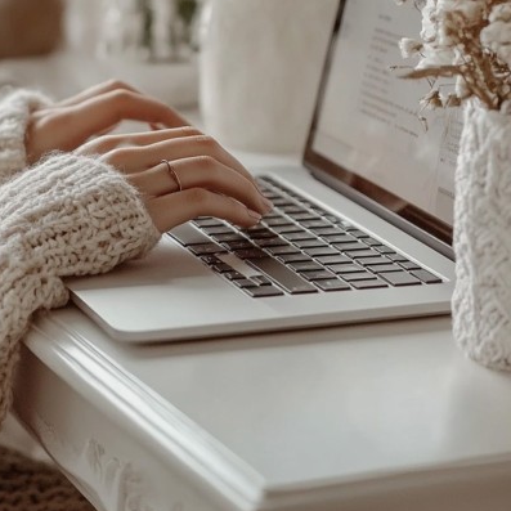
- farther object (the laptop keyboard @ (x=299, y=251) | the white ceramic vase @ (x=264, y=55)): the white ceramic vase
- farther object (point (x=381, y=102) | point (x=156, y=429)): point (x=381, y=102)
- farther object (point (x=475, y=227) | point (x=372, y=30)): point (x=372, y=30)
